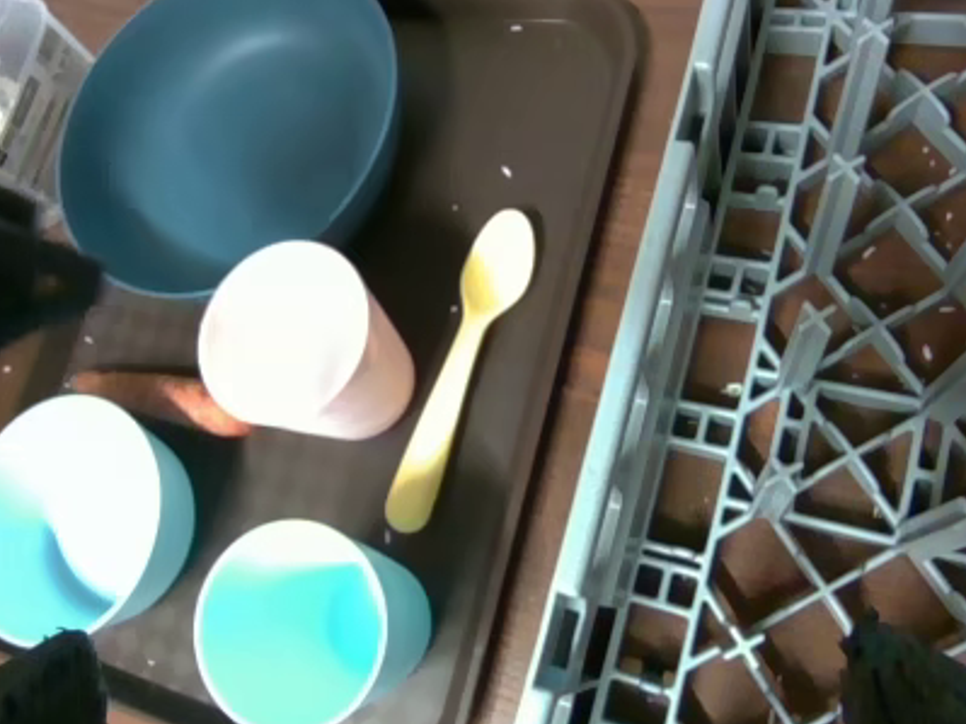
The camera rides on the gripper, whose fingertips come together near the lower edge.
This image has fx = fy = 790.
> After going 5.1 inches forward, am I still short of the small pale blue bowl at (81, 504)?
yes
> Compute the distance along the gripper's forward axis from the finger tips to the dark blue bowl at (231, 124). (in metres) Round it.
about 0.41 metres
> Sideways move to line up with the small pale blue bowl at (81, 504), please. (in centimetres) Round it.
20 centimetres to the left
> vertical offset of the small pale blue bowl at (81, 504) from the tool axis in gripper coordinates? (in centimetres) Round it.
15 centimetres down
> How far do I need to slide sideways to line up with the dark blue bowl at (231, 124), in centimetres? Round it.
14 centimetres to the left
